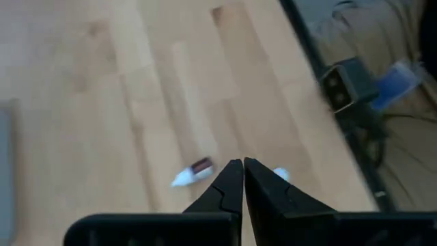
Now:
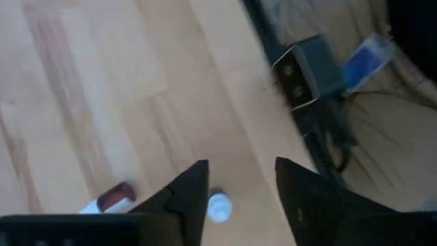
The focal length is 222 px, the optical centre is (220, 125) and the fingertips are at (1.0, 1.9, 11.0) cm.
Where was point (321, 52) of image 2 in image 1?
[359, 69]
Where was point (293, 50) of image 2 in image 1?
[337, 68]
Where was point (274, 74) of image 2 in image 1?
[321, 88]
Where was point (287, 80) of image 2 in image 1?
[331, 90]
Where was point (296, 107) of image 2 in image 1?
[338, 110]
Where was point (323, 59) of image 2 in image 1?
[360, 73]
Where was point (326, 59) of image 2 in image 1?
[361, 73]
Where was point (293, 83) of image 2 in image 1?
[336, 91]
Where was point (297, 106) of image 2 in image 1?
[339, 109]
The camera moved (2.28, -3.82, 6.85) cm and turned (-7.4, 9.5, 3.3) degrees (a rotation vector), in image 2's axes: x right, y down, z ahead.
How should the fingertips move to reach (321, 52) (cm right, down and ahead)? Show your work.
Same point in image 1: (359, 69)
Lens distortion: small, but the parallax is too slight for a reliable depth
Estimated depth ≈ 14.8 cm
Right of the camera = (x − centre x) × depth / focal length = (321 − 220) × 14.8 / 222 = 6.7 cm
Down from the camera = (y − centre y) × depth / focal length = (52 − 125) × 14.8 / 222 = -4.9 cm
Offset = (right, down, depth) − fingertips = (6.7, -4.9, 14.8) − (1.0, 1.9, 11.0) = (5.7, -6.8, 3.8) cm
Would the fingertips close on that exact spot? no
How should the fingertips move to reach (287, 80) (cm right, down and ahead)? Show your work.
Same point in image 1: (331, 90)
Lens distortion: small
With the camera's turn undone = (331, 90) rotated by (7.4, -9.5, -3.3) degrees = (288, 58)
Disparity in y = 58 − 80 = -22 px
Pixels from centre = 58 − 125 = -67 px
Depth = (focal length × move down − pixels from centre × move ahead) / disparity = (222 × (-3.82) − (-67) × 6.85) / (-22) = (-848.04 − (-458.95)) / (-22) = -389.09 / (-22) = 17.7 cm
Right of the camera = (x − centre x) × depth / focal length = (287 − 220) × 17.7 / 222 = 5.3 cm
Down from the camera = (y − centre y) × depth / focal length = (80 − 125) × 17.7 / 222 = -3.6 cm
Offset = (right, down, depth) − fingertips = (5.3, -3.6, 17.7) − (1.0, 1.9, 11.0) = (4.3, -5.5, 6.7) cm
Would the fingertips close on that exact spot? no
